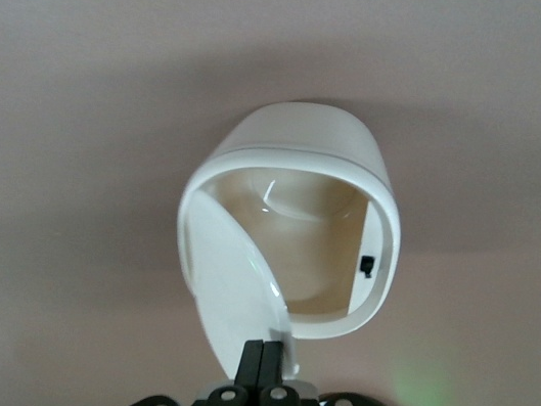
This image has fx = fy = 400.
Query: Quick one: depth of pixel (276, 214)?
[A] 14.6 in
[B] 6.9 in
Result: A
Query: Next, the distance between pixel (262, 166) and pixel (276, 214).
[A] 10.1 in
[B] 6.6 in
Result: B
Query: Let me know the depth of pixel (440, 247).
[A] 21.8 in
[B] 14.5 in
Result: B
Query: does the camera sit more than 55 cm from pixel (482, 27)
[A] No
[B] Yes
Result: A
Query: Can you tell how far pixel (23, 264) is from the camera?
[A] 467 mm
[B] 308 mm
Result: A
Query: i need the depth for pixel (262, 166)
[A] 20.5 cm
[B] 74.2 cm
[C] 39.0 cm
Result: A
